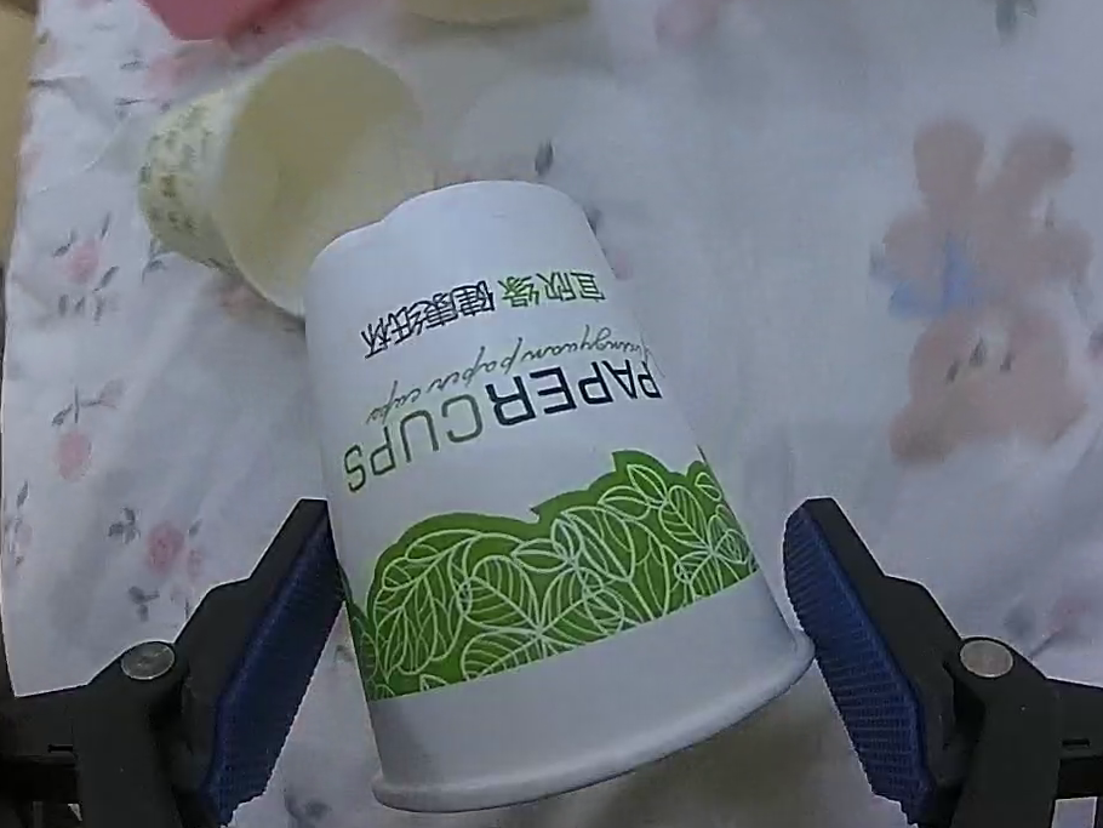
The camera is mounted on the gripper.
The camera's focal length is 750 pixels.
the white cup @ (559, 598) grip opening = 5.0cm
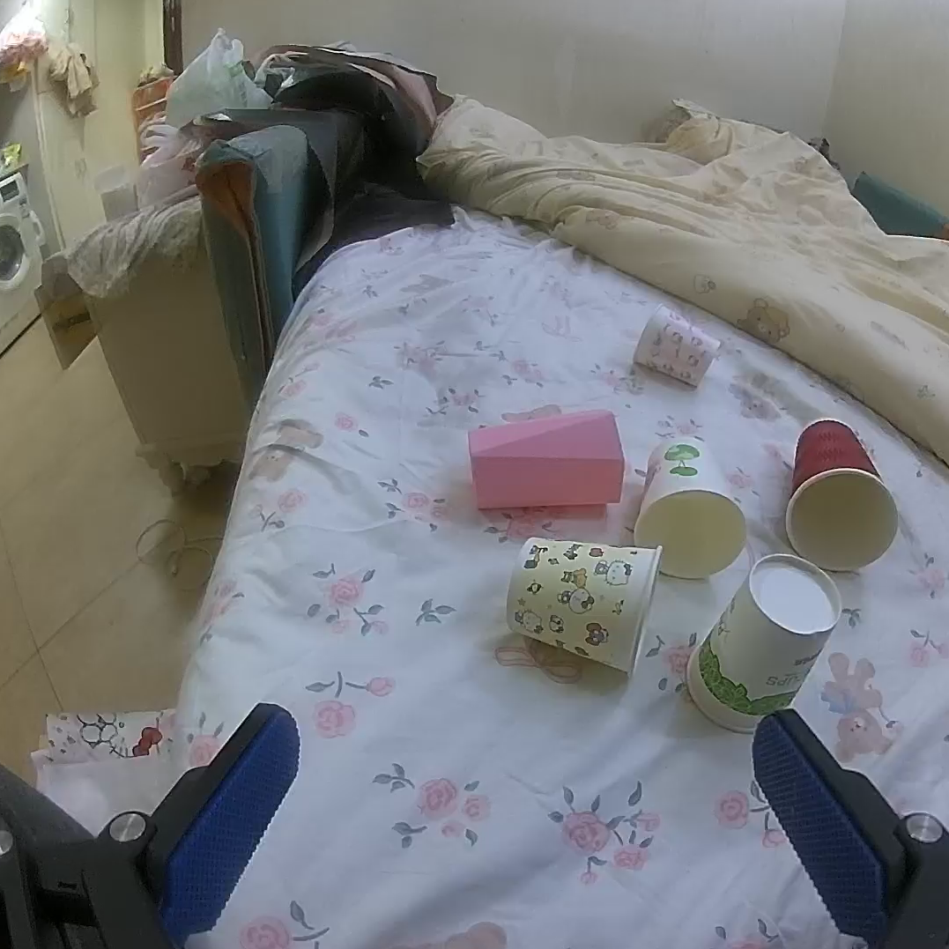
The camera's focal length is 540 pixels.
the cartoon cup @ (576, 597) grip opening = 7.0cm
